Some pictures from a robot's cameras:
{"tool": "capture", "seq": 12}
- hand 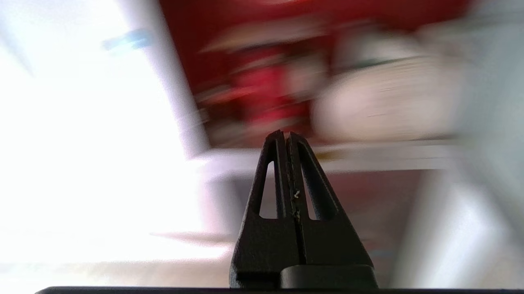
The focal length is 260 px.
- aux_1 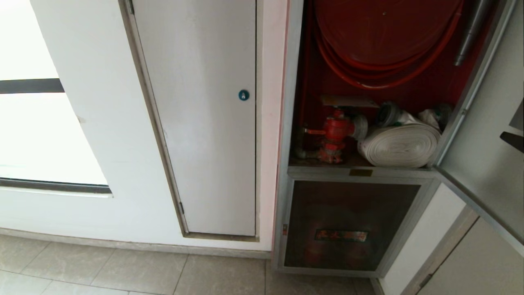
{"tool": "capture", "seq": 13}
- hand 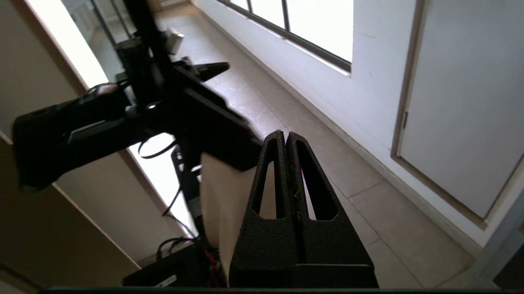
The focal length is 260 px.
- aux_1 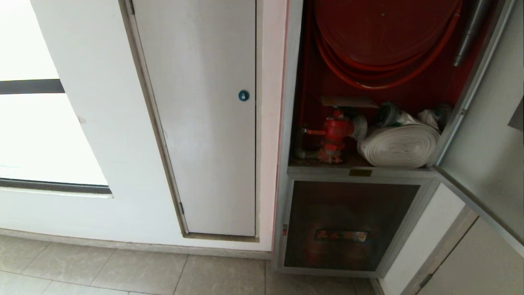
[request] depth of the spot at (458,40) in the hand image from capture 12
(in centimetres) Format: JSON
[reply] {"result_cm": 53}
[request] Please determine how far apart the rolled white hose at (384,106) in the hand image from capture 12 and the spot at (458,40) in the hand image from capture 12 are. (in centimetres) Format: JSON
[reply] {"result_cm": 19}
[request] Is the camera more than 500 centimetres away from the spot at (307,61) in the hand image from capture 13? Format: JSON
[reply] {"result": false}
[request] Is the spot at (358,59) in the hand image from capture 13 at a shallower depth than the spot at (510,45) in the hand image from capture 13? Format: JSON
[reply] {"result": false}
